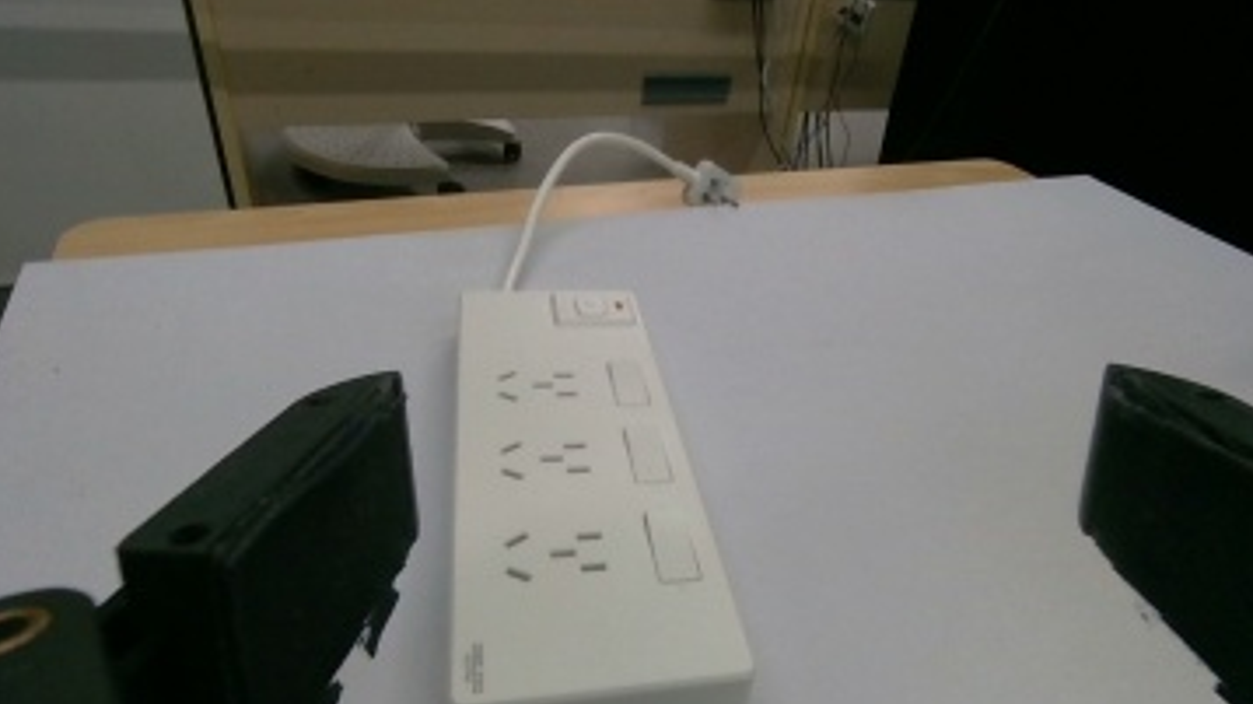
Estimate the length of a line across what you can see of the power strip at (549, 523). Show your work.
Physical size ~ 8.4 cm
Opposite edges: (456, 523), (708, 523)
Apparent size = 708 - 456 = 252 px
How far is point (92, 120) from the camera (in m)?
1.219
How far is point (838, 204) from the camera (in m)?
0.579
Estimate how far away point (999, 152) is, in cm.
138.2
